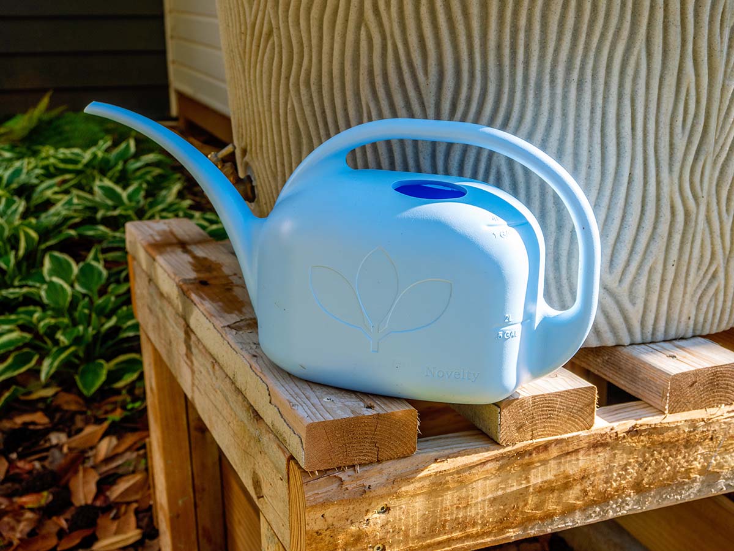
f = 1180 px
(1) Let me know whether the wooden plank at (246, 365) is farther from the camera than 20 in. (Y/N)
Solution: Y
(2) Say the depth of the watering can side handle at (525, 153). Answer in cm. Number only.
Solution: 89.8
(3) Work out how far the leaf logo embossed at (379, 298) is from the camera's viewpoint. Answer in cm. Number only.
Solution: 91.1
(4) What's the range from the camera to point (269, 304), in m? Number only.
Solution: 0.979
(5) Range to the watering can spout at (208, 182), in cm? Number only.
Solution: 108.3
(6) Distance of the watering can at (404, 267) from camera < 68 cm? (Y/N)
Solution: N
